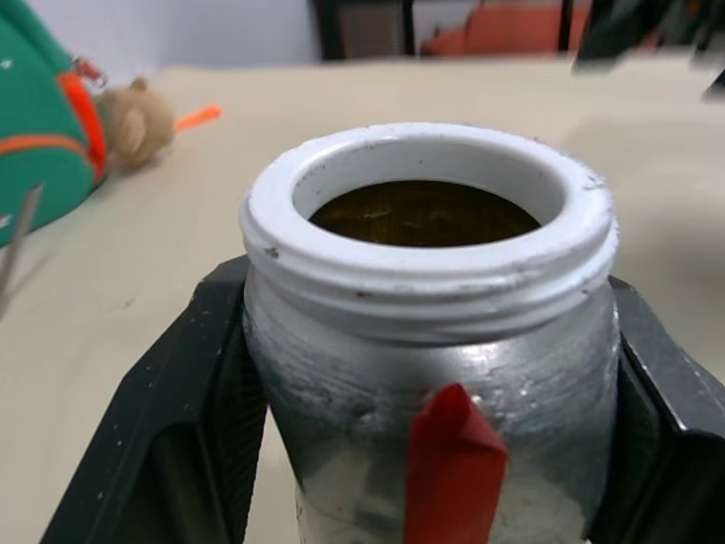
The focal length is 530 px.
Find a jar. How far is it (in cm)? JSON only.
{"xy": [428, 257], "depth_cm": 5.5}
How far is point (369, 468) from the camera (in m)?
0.06
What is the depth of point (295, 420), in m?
0.06
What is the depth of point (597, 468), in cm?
6.3
